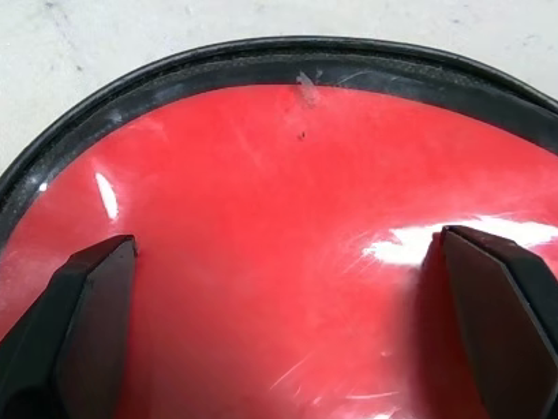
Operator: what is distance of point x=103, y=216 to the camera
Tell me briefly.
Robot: 4.9 in or so.
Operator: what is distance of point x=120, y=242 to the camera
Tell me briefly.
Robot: 4.5 in or so.
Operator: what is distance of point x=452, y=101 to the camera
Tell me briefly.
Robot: 5.7 in or so.
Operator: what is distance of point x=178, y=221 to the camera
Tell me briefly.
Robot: 5.0 in or so.
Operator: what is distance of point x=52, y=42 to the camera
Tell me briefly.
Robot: 6.3 in or so.
